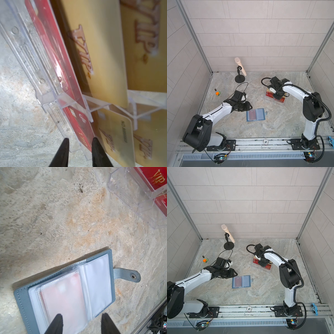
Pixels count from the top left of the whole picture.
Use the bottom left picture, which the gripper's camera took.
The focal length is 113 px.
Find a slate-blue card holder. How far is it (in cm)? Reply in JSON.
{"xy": [23, 297], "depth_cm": 12.7}
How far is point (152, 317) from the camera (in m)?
0.37
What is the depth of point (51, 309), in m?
0.15
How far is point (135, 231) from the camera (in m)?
0.26
